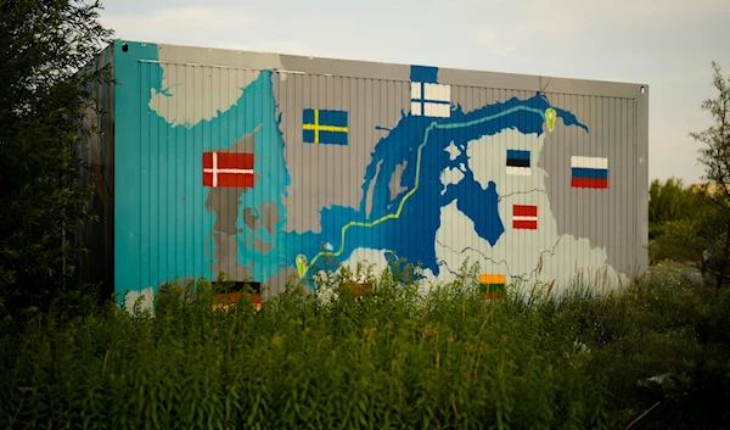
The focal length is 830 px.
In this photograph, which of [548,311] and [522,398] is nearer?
[522,398]

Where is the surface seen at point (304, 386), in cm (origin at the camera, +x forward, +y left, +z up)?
(516, 37, -106)

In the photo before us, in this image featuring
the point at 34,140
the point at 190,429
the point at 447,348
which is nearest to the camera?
the point at 190,429

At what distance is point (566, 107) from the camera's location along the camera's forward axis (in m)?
11.4

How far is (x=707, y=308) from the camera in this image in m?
6.09

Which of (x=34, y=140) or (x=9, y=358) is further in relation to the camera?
(x=34, y=140)

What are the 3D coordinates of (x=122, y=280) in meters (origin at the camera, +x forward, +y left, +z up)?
(9.31, 2.72, -0.74)

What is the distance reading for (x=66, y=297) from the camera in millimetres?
8258

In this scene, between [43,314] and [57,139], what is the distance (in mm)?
1602

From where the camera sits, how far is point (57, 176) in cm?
871

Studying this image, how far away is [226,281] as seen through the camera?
9242mm

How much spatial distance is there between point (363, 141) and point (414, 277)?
5.88 ft

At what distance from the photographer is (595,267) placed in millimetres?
11578

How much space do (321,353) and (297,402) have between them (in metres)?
0.40

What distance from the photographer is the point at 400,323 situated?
6.82 m

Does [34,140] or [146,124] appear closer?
[34,140]

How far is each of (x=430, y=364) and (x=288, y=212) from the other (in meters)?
4.51

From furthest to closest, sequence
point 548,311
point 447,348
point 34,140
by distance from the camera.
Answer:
point 548,311, point 34,140, point 447,348

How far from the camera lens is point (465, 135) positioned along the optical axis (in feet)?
35.2

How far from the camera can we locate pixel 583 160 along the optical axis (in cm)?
1155

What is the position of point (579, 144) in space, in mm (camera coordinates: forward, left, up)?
(11523, -2976, 978)

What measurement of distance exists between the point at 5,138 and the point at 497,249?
6.14 metres

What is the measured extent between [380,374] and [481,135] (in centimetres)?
602
